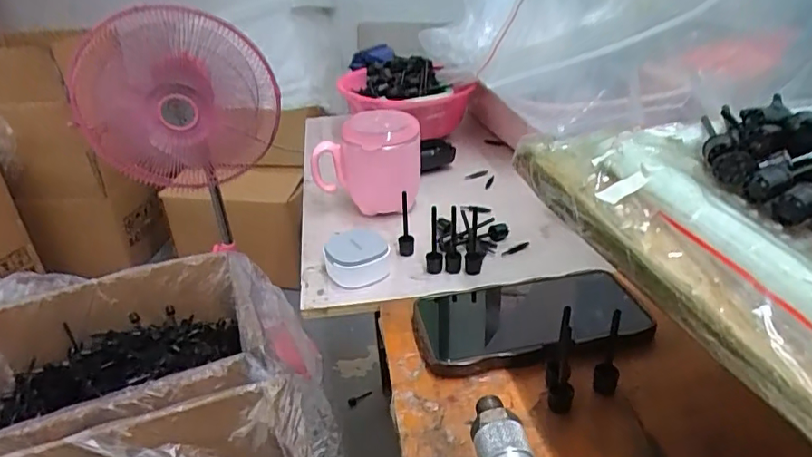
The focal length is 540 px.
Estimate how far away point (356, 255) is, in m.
0.475
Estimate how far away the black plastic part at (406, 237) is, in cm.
49.8
